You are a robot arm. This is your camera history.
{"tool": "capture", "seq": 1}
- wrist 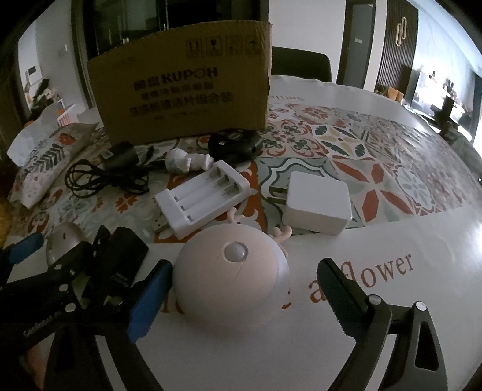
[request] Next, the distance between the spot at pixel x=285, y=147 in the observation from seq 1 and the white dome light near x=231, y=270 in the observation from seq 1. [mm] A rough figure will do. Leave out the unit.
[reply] 174
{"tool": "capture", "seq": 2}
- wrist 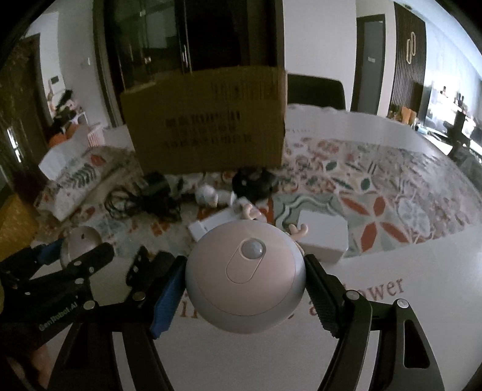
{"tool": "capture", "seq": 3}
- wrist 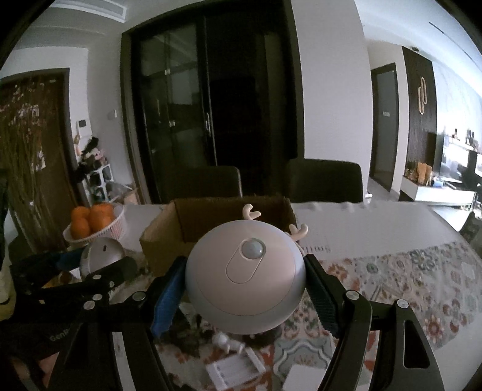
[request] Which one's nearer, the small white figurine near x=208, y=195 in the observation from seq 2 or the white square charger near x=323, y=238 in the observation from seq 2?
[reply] white square charger
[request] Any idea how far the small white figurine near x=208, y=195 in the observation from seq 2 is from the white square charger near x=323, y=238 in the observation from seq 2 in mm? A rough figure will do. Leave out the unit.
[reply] 135
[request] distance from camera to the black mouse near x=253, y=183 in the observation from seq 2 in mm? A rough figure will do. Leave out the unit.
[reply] 228
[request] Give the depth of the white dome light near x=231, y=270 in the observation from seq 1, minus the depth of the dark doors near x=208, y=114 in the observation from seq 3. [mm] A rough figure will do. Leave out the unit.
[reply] -1351
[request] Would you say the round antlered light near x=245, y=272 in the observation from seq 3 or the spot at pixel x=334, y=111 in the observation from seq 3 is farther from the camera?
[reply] spot at pixel x=334, y=111 in the observation from seq 3
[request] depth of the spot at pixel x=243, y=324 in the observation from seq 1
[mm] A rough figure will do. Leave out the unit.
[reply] 82
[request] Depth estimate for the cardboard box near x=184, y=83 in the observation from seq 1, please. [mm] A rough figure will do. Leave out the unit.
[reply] 183
